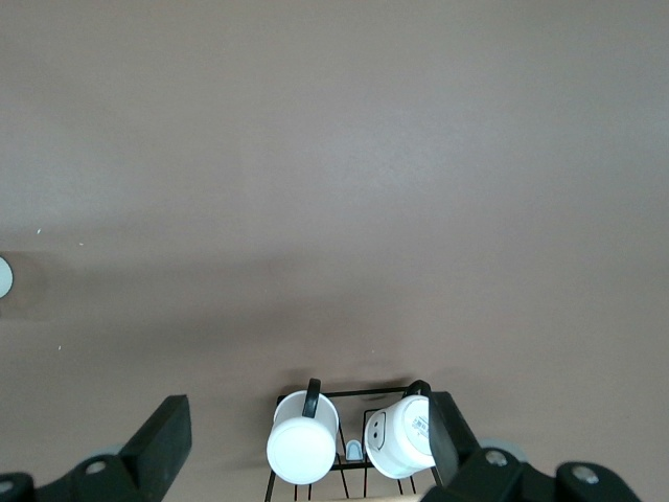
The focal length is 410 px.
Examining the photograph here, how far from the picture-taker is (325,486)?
2.162 feet

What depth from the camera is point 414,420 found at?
1.670 ft

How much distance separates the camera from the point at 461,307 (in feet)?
2.07

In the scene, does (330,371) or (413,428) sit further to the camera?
(330,371)

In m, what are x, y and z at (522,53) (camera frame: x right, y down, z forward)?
(0.267, -0.287, 0.578)

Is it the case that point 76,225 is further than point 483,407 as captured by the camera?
No

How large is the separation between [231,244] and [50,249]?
10.90 inches

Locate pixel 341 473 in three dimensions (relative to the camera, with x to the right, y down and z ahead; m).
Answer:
(0.007, 0.345, 0.630)

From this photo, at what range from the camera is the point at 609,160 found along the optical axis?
601 mm

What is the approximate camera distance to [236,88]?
58.1cm

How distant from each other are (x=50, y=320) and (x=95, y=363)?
95 mm

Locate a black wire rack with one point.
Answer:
[345, 395]

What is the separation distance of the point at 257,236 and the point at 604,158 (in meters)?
0.53

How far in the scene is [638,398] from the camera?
654 millimetres

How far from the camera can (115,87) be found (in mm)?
579

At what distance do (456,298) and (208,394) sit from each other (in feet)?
1.38

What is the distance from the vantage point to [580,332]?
637mm

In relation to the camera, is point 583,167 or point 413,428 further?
point 583,167
